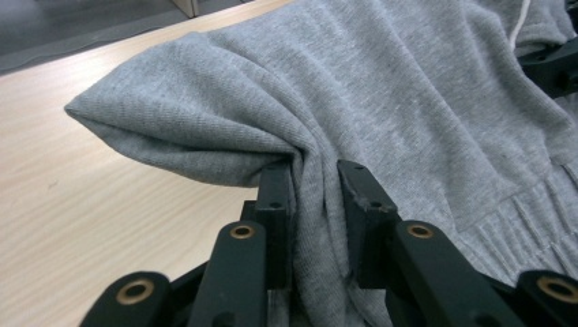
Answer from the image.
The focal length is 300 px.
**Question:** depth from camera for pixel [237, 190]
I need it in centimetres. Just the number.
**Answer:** 30

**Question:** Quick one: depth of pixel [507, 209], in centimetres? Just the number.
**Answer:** 13

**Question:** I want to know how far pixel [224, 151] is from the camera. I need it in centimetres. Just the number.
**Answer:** 9

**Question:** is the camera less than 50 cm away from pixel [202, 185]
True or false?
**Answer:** true

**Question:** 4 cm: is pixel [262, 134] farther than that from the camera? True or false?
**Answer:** true

